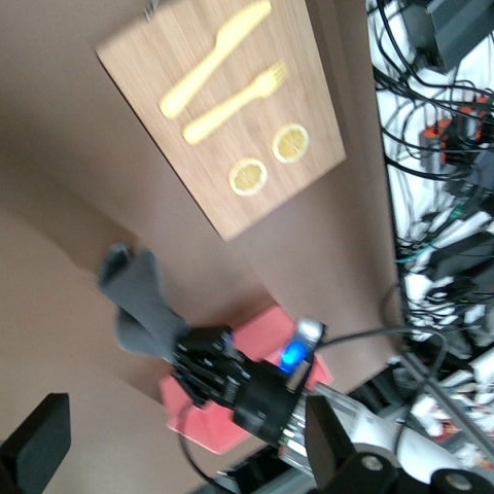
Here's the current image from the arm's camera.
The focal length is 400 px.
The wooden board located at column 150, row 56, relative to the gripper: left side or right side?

left

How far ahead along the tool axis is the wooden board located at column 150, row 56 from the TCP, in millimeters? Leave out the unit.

293

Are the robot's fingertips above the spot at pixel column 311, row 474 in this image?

yes

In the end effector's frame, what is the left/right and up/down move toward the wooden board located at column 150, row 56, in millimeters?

60 left; 252 up

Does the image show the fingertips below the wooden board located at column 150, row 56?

yes

